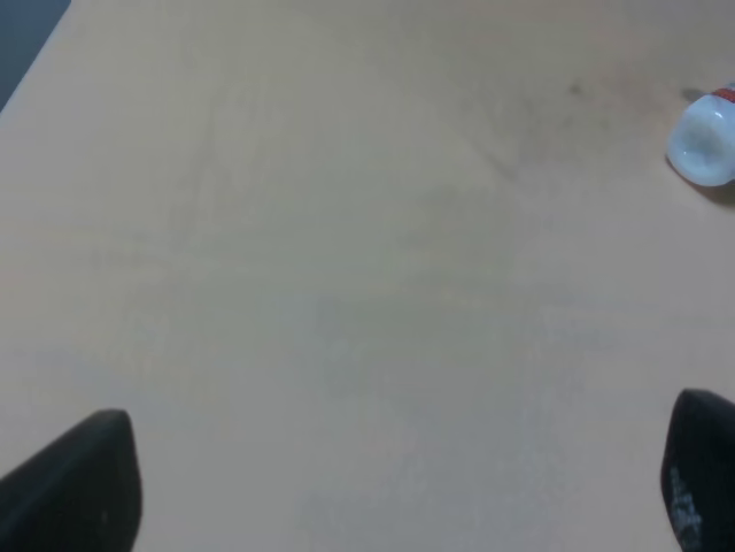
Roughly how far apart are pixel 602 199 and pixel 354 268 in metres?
0.155

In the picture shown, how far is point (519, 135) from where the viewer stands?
1.417 ft

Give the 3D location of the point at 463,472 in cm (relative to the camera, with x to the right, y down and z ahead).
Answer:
(4.4, 9.1, 31.8)

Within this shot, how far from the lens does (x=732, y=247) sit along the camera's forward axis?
15.72 inches

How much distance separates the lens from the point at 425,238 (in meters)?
0.385

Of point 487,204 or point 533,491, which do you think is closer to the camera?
point 533,491

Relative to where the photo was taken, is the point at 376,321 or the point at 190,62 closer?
the point at 376,321

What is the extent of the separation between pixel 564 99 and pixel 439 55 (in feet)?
0.283

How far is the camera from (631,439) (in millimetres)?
333

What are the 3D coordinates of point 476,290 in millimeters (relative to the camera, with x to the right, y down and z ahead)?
(58, 10, 370)

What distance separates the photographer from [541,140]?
1.414 feet

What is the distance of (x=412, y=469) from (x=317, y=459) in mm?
43

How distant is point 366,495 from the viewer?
309 mm

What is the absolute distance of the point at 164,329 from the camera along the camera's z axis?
0.343m

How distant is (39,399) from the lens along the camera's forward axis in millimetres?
319

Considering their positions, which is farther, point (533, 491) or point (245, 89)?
point (245, 89)

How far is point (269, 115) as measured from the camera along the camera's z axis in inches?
16.64

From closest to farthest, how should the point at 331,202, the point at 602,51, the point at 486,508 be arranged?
the point at 486,508, the point at 331,202, the point at 602,51

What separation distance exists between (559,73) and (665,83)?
0.071 meters

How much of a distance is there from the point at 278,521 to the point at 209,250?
0.472ft

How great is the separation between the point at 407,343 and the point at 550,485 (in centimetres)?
9.3

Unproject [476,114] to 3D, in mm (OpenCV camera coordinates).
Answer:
(69, -98, 438)

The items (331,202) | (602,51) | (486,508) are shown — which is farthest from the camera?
(602,51)
